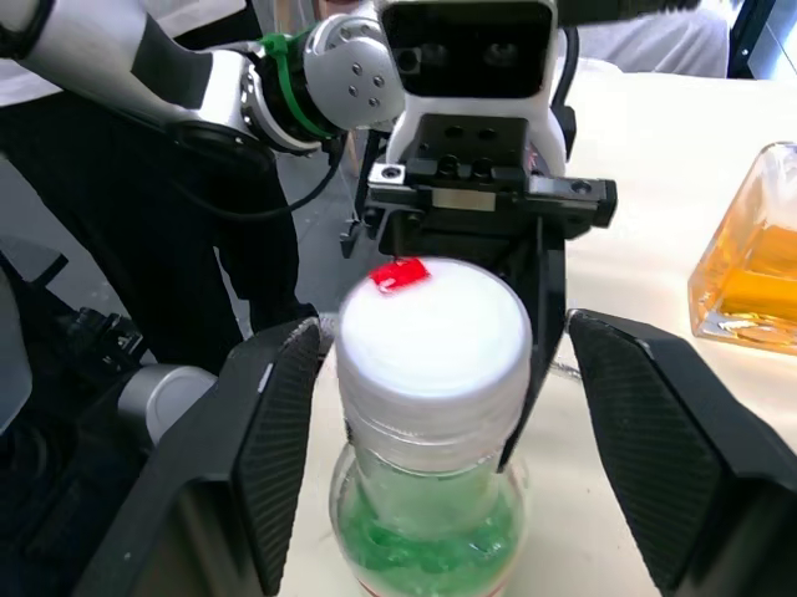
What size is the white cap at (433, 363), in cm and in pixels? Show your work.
Real size ≈ 4.1 cm
Edge pixels: (433, 259), (433, 470)
Size in pixels = 470 - 259 = 211 px
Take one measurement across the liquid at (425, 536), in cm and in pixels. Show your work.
Real size ≈ 5.0 cm
Edge pixels: (340, 538), (521, 535)
Size in pixels = sqrt((521 - 340)^2 + (538 - 535)^2) = 181 px
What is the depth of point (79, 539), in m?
0.351
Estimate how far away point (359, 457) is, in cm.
10.2
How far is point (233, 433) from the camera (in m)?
0.062
